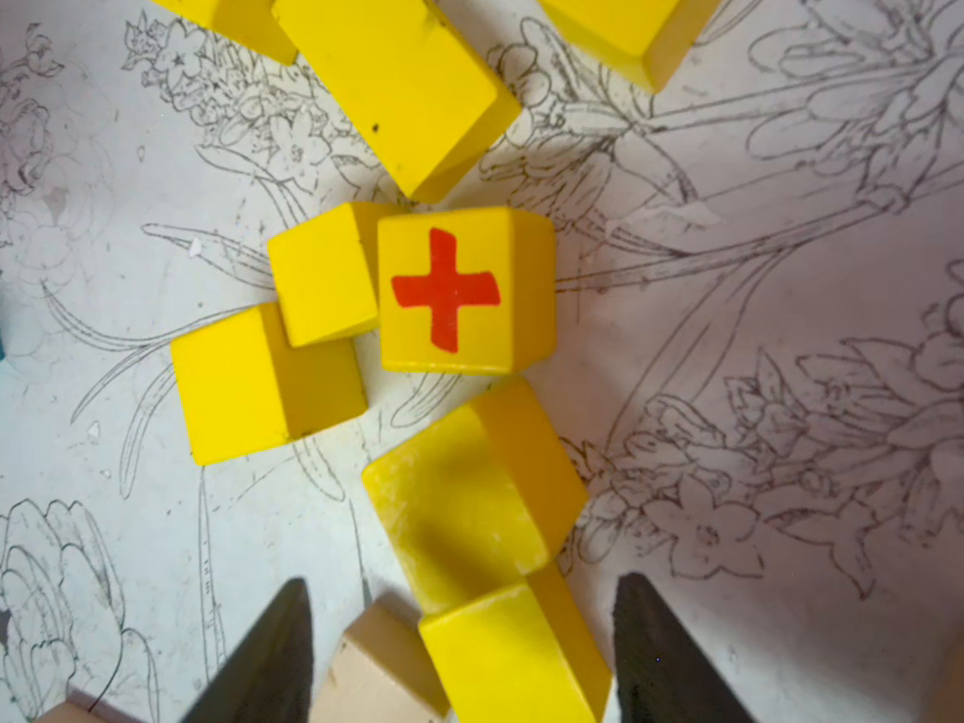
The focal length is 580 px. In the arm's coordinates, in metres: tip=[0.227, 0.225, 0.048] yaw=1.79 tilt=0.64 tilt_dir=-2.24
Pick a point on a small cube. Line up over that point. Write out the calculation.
Small cube: at (513, 670)
Going straight down, the gripper lands at: (491, 582)
Offset right in the image: about -0.001 m
Offset up in the image: about -0.023 m
Image right, in the arm's axes = (cos(yaw), sin(yaw)) = (cos(1.79), sin(1.79)) = (-0.217, 0.976)
Image up, in the arm's axes = (-sin(yaw), cos(yaw)) = (-0.976, -0.217)
Move = offset right * image right + offset up * image up = -0.001 * (-0.217, 0.976) + (-0.023) * (-0.976, -0.217) = (0.023, 0.004) m
New position = tip + move = (0.227, 0.225) + (0.023, 0.004) = (0.250, 0.229) m
Distance to move = sqrt(0.023^2 + 0.004^2) = 0.023 m
Lined up before moving (within 0.02 m)? 0.023 >= 0.02, so no
